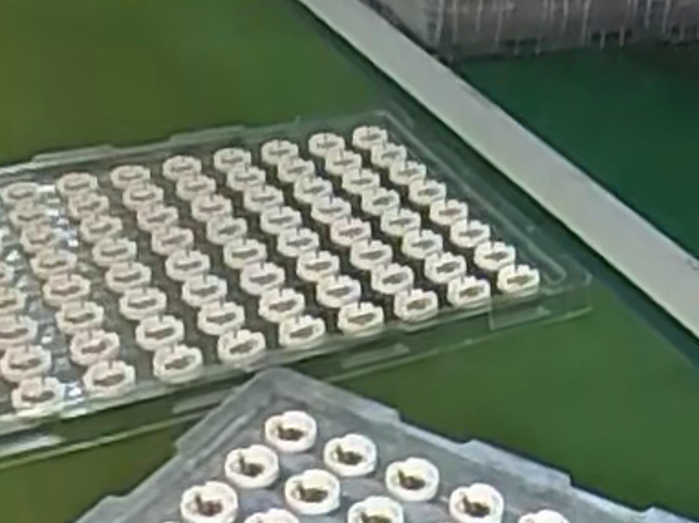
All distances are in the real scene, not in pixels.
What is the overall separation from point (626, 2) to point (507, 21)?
11.5 centimetres

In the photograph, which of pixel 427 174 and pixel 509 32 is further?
pixel 509 32

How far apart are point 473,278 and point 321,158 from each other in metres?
0.17

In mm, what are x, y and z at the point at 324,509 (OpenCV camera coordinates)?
(-10, 101, 481)

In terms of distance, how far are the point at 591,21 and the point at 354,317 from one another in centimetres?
50.4

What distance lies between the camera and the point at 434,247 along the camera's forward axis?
66.6 cm

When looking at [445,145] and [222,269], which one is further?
[445,145]

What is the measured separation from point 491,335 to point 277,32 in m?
0.48

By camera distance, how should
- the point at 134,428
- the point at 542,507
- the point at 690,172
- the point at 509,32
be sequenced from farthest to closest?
the point at 690,172
the point at 509,32
the point at 134,428
the point at 542,507

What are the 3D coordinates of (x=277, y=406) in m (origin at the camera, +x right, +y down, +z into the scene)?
(-0.032, 0.066, 0.535)

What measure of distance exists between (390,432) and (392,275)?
5.52 inches

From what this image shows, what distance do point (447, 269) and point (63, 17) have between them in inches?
20.96

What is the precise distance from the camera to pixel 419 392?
0.57m

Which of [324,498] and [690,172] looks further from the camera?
[690,172]

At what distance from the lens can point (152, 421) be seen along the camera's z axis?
1.774 feet

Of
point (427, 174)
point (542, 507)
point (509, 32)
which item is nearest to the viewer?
point (542, 507)

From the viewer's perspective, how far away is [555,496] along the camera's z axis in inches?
18.87

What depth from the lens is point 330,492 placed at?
0.49 metres

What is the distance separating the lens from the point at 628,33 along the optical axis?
3.347 ft

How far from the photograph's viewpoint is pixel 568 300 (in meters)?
0.62

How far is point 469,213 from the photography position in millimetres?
700

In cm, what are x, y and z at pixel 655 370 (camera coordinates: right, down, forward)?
(15.5, 5.5, 58.2)

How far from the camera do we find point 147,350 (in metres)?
0.58
